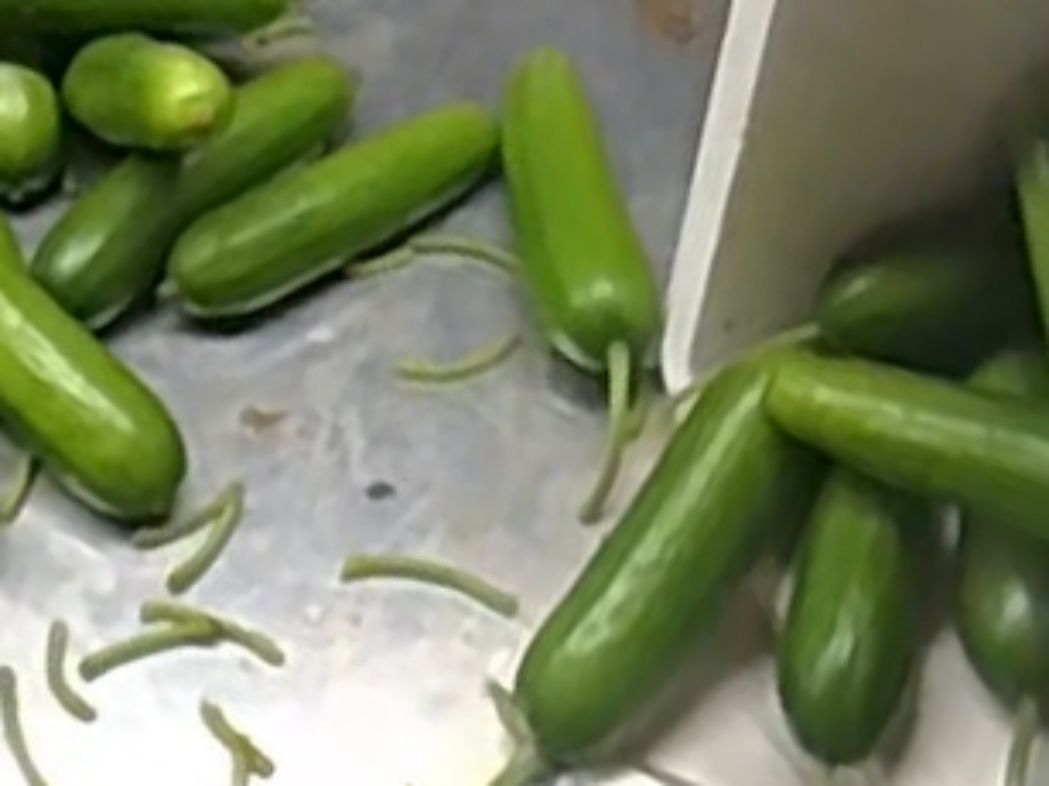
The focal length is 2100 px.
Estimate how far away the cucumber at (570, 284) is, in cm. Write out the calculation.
Edges: (518, 64), (617, 476)
Physical size: about 12.1 cm
Apparent size = sqrt((617 - 518)^2 + (476 - 64)^2) = 424 px
Distance from the camera = focal length * physical size / apparent size = 2100 * 12.1 / 424 = 59.9 cm
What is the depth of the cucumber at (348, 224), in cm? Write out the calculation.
Edges: (160, 296), (496, 122)
Physical size: about 11.0 cm
Apparent size = sqrt((496 - 160)^2 + (296 - 122)^2) = 378 px
Distance from the camera = focal length * physical size / apparent size = 2100 * 11.0 / 378 = 61.1 cm
